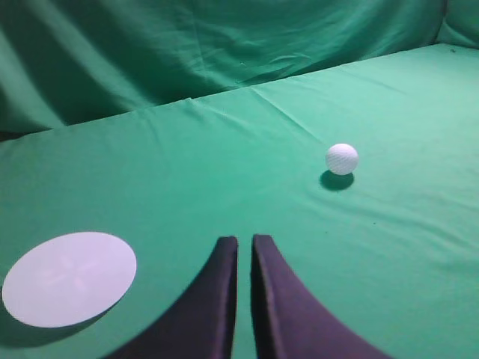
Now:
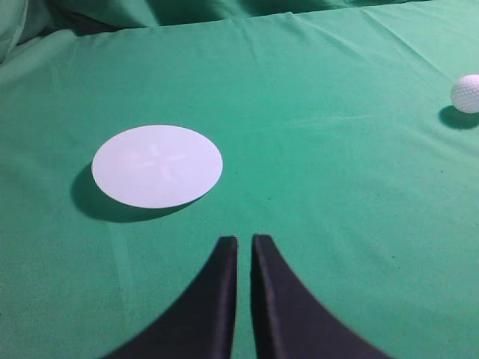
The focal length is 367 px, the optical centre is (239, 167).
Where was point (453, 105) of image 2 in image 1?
[329, 170]
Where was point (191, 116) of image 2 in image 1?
[103, 217]
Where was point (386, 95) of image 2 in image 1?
[277, 168]
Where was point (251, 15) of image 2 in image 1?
[154, 104]
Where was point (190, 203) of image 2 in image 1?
[107, 311]
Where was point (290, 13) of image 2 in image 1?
[189, 98]
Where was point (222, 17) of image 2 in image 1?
[127, 110]
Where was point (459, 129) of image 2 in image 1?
[336, 191]
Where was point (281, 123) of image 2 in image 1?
[189, 210]
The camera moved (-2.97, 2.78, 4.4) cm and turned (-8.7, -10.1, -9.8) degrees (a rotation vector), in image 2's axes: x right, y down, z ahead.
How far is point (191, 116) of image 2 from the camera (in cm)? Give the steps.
In image 1: (103, 217)
Lens distortion: small
Without the rotation = (103, 217) rotated by (8.7, 10.1, 9.8) degrees = (172, 143)
Disparity in y = 143 - 116 = 27 px
Pixels from centre = 143 - 167 = -24 px
Depth = (focal length * move down - pixels from centre * move ahead) / disparity = (367 * 2.78 - (-24) * 4.4) / 27 = (1020.26 - (-105.6)) / 27 = 1125.86 / 27 = 41.7 cm
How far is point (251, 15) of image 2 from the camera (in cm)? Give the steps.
In image 1: (154, 104)
Lens distortion: small
Without the rotation = (154, 104) rotated by (8.7, 10.1, 9.8) degrees = (235, 38)
Disparity in y = 38 - 15 = 23 px
Pixels from centre = 38 - 167 = -129 px
Depth = (focal length * move down - pixels from centre * move ahead) / disparity = (367 * 2.78 - (-129) * 4.4) / 23 = (1020.26 - (-567.6)) / 23 = 1587.86 / 23 = 69.0 cm
